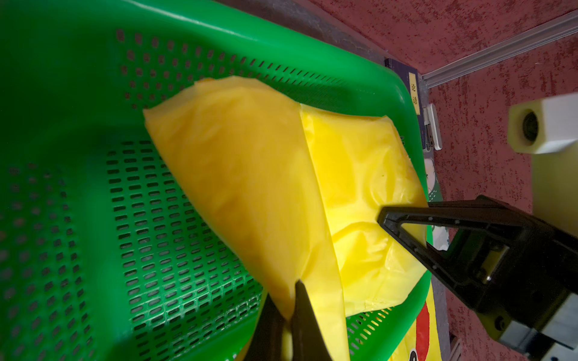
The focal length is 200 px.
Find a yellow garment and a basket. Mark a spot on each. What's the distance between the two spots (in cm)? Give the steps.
Yellow garment: pixel (368, 178), depth ≈ 16.0 cm
Basket: pixel (123, 281), depth ≈ 15.1 cm
Gap across the image ≈ 20.0 cm
Depth gap = 16.0 - 15.1 = 0.9 cm
Total distance = sqrt(gap across the image^2 + depth gap^2) = sqrt(20.0^2 + 0.9^2) = 20.0 cm
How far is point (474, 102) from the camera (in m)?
0.55
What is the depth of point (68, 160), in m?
0.13
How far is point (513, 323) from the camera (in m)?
0.12
